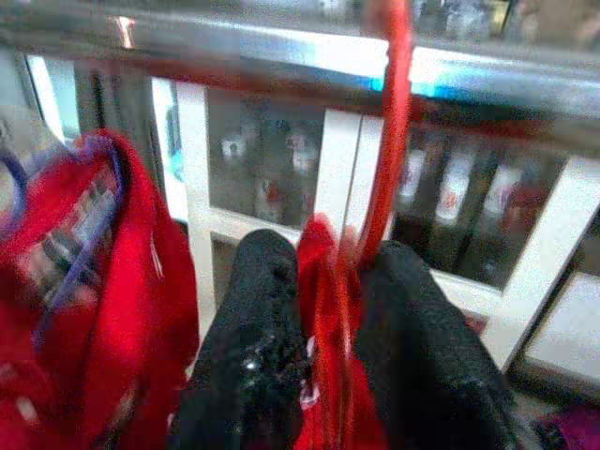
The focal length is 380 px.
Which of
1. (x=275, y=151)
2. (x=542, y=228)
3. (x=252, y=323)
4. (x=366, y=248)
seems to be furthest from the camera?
(x=275, y=151)

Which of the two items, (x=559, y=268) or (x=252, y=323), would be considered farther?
(x=559, y=268)

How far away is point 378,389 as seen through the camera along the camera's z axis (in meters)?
0.079

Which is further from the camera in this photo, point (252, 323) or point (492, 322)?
point (492, 322)

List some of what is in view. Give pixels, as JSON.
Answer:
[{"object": "red plastic hanger", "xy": [390, 141]}]

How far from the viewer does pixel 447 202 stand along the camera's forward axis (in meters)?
0.721

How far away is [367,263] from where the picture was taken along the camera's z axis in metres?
0.087

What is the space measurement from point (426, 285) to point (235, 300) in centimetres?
3.6

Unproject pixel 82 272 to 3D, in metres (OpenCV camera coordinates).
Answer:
(-0.148, 0.035, 0.254)

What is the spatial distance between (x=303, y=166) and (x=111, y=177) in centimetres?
52.9

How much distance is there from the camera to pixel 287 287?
72 mm

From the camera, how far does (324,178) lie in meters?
0.749

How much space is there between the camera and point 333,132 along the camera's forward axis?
0.692 meters

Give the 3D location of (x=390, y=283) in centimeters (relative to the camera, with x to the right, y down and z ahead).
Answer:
(1.8, 1.3, 7.8)

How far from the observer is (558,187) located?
1.925 feet

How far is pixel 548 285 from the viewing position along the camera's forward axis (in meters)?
0.667

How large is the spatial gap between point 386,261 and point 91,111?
52.79 inches

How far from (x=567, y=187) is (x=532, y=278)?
0.603 feet
